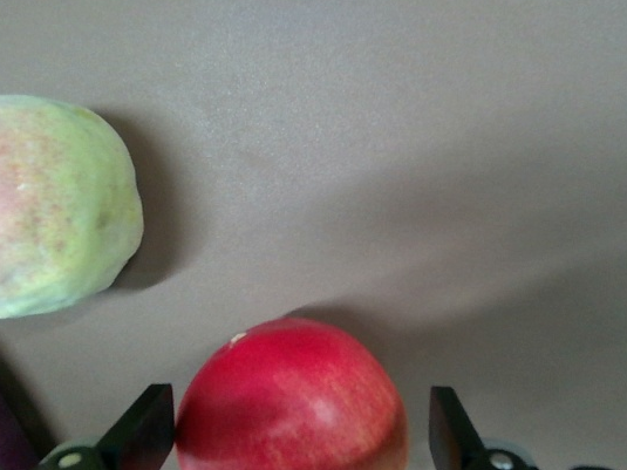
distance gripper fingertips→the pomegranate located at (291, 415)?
3.4 centimetres away.
